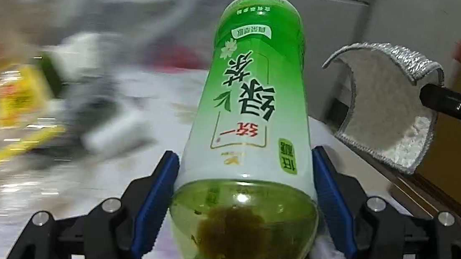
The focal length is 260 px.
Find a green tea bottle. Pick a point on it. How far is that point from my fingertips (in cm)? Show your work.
Where the fingertips would meet: pixel (242, 159), depth ≈ 13.1 cm
Green tea bottle: pixel (242, 210), depth ≈ 7.8 cm
Forward = object depth - fingertip depth = 7.8 - 13.1 = -5.3 cm
Right of the fingertips ≈ 0.0 cm
Down from the fingertips ≈ 0.4 cm
Distance = sqrt(forward^2 + right^2 + down^2) = sqrt((-5.3)^2 + 0.0^2 + 0.4^2) = 5.3 cm
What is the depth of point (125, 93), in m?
0.385
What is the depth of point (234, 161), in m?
0.089
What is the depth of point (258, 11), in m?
0.158
